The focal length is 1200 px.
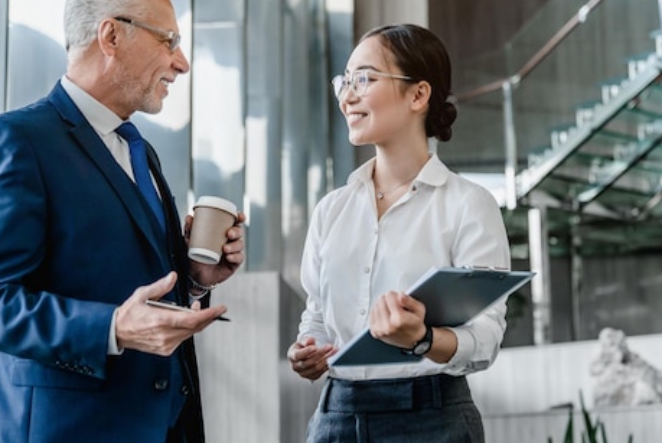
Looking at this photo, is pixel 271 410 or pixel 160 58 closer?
pixel 160 58

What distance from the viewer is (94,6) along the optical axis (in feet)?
5.35

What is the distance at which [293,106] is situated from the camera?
566cm

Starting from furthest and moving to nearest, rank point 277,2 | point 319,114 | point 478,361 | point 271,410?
point 319,114 → point 277,2 → point 271,410 → point 478,361

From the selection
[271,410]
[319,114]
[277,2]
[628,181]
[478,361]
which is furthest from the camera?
[628,181]

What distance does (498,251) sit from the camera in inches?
65.5

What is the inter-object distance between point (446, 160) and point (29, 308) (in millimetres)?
6297

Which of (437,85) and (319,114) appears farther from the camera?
(319,114)

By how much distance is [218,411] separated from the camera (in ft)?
11.5

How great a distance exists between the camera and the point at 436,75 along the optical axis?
1.80 metres

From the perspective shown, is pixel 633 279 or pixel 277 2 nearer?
pixel 277 2

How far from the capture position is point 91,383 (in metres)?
1.45

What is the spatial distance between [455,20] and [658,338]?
403 centimetres

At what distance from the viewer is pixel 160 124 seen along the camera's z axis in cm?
349

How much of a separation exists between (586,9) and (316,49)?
2.27 meters

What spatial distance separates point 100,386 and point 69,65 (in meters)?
0.47

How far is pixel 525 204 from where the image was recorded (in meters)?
7.35

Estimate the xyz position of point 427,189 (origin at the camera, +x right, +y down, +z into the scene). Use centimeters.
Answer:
(14, -5, 176)

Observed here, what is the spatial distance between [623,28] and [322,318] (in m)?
6.10

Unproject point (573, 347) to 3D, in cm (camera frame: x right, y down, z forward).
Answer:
(124, 64, 612)

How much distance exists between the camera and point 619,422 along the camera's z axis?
202 inches

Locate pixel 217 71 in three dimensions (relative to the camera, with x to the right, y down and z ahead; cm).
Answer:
(-39, -52, 415)

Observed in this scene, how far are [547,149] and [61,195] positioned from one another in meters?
6.26
